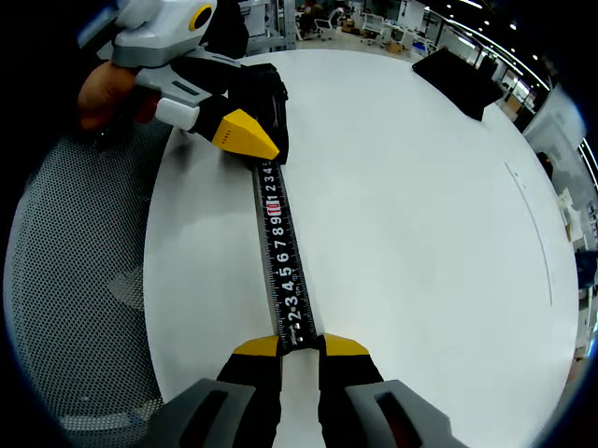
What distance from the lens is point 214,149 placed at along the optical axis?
0.617 feet

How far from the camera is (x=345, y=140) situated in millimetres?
189

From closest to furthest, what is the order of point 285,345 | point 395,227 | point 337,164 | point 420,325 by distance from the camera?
point 285,345 < point 420,325 < point 395,227 < point 337,164

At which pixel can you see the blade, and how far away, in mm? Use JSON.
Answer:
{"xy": [281, 253], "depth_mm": 129}

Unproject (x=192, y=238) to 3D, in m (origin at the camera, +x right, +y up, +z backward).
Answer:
(-0.093, -0.001, -0.153)

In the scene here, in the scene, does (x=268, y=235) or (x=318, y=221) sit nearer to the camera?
(x=268, y=235)

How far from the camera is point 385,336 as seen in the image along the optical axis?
125mm

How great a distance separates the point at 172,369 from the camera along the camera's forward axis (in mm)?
112

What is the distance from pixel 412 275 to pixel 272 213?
12.1 centimetres

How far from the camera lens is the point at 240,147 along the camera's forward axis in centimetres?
12.8

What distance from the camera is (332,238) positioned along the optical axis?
0.152 metres

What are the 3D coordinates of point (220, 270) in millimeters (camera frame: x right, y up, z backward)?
(-63, -25, -144)

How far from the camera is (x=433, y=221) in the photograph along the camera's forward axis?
156 mm

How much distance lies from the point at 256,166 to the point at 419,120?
238 mm

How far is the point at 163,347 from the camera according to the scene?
11.9cm

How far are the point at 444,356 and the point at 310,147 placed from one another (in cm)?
23.5

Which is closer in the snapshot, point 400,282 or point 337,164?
point 400,282

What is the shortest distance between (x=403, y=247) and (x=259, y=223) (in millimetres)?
118
